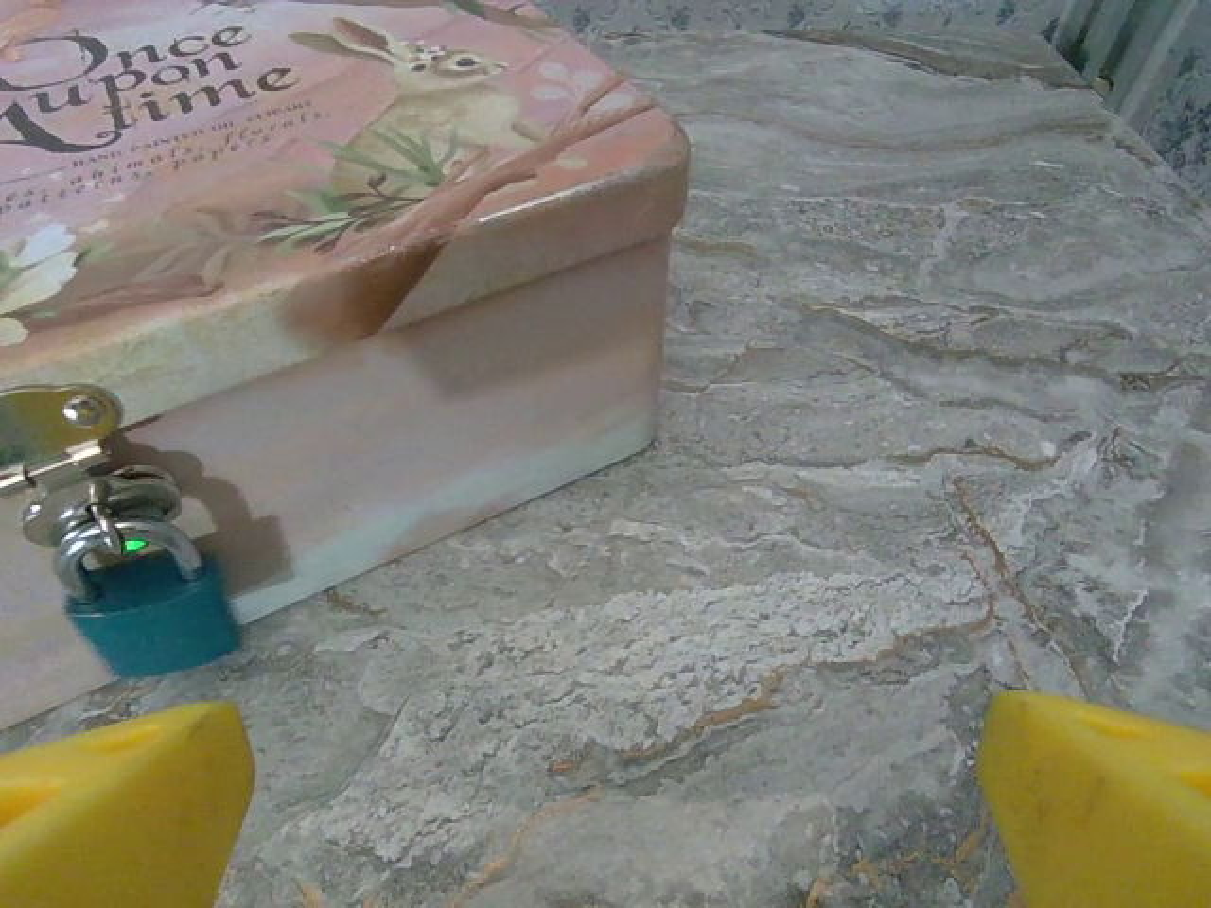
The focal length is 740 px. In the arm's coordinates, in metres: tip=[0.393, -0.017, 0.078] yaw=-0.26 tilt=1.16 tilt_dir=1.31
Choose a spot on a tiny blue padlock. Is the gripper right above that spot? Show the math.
Tiny blue padlock: at (154, 613)
Where the gripper would land: (617, 856)
Offset right in the picture ≈ -0.084 m
Offset up in the picture ≈ 0.033 m
Picture right, in the arm's axes = (cos(yaw), sin(yaw)) = (cos(-0.26), sin(-0.26)) = (0.966, -0.257)
Picture up, in the arm's axes = (-sin(yaw), cos(yaw)) = (0.257, 0.966)
Move = offset right * picture right + offset up * picture up = -0.084 * (0.966, -0.257) + 0.033 * (0.257, 0.966) = (-0.073, 0.053) m
Target = tip + move = (0.393, -0.017) + (-0.073, 0.053) = (0.320, 0.036) m
Distance to move = sqrt((-0.073)^2 + 0.053^2) = 0.090 m
Lined up (within 0.02 m)? 0.090 >= 0.02, so no
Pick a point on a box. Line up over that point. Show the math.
Box: at (347, 241)
Where the gripper would land: (617, 856)
Offset right in the picture ≈ -0.043 m
Offset up in the picture ≈ 0.072 m
Picture right, in the arm's axes = (cos(yaw), sin(yaw)) = (cos(-0.26), sin(-0.26)) = (0.966, -0.257)
Picture up, in the arm's axes = (-sin(yaw), cos(yaw)) = (0.257, 0.966)
Move = offset right * picture right + offset up * picture up = -0.043 * (0.966, -0.257) + 0.072 * (0.257, 0.966) = (-0.023, 0.081) m
Target = tip + move = (0.393, -0.017) + (-0.023, 0.081) = (0.370, 0.064) m
Distance to move = sqrt((-0.023)^2 + 0.081^2) = 0.084 m
Lined up to begin with (within 0.02 m)? 0.084 >= 0.02, so no
